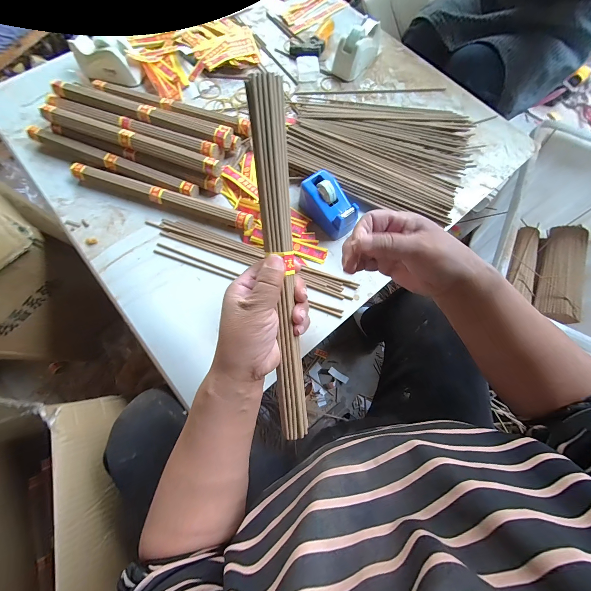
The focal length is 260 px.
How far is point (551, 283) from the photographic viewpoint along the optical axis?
74.8cm

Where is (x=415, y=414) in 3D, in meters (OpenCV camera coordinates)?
(0.182, 0.181, 0.389)

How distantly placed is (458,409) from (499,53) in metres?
0.725

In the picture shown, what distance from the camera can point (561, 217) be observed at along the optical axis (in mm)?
785

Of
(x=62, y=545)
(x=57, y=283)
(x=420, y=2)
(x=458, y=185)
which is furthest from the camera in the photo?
(x=420, y=2)

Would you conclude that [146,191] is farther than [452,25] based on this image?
No

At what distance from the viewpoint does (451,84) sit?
0.547 meters

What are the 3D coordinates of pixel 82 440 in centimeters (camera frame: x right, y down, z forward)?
(-31.1, 21.1, 37.5)

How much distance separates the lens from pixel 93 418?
1.315 feet

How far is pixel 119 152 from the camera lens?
0.441m

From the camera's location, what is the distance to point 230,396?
216 mm

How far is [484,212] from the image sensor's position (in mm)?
787

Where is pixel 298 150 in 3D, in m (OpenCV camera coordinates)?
(0.005, -0.252, 0.446)

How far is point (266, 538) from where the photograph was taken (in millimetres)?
192

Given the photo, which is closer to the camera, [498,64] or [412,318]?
[412,318]

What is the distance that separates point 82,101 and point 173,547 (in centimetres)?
64.9

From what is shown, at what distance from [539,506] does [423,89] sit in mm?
698

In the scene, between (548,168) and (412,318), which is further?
(548,168)

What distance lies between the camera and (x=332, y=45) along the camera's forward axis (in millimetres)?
561

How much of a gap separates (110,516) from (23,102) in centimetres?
75.6

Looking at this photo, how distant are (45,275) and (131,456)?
44.5 cm

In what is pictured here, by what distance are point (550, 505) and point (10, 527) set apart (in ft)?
2.816

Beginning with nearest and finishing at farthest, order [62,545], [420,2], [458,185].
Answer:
[62,545] → [458,185] → [420,2]
